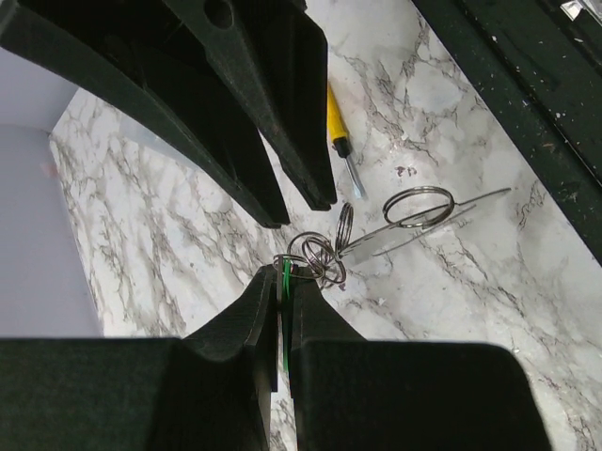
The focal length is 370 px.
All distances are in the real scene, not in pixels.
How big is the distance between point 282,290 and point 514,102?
29.8 cm

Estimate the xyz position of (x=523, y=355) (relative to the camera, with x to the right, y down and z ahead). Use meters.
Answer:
(0.184, 0.106, 0.307)

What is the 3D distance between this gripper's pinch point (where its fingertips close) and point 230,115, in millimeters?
79

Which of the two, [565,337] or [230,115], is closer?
[230,115]

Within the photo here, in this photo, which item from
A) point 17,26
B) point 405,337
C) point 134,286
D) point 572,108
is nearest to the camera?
point 17,26

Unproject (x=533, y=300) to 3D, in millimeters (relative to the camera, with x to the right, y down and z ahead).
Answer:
(190, 58, 303)

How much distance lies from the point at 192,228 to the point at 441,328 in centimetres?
36.0

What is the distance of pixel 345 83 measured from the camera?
398 mm

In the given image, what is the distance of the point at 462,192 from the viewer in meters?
0.333

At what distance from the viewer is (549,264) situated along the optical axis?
297mm

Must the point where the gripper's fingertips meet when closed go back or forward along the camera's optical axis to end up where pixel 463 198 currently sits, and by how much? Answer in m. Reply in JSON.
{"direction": "forward", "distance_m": 0.184}

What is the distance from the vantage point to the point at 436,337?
346mm

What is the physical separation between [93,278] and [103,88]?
2.169 ft

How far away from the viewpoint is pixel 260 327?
3.38 inches

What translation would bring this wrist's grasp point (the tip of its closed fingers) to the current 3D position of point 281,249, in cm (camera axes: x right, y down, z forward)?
(-2.0, 0.5, 29.7)

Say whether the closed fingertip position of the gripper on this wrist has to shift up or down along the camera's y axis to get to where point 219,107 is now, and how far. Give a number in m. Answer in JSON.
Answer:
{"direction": "up", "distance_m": 0.073}

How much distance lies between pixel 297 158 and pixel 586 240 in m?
0.270

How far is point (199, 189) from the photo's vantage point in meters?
0.527

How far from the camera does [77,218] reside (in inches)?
28.69

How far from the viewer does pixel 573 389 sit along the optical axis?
28.8 cm

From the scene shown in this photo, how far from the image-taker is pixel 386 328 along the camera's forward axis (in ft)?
1.225

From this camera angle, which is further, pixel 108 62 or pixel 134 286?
pixel 134 286

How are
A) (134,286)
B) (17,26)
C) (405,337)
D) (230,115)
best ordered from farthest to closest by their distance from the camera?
(134,286) > (405,337) > (230,115) > (17,26)

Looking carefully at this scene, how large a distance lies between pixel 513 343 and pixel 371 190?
19.0 centimetres

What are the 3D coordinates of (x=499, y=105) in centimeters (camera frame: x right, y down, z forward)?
(17.2, -10.9, 32.1)

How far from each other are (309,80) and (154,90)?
0.064 m

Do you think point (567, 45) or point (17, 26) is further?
point (567, 45)
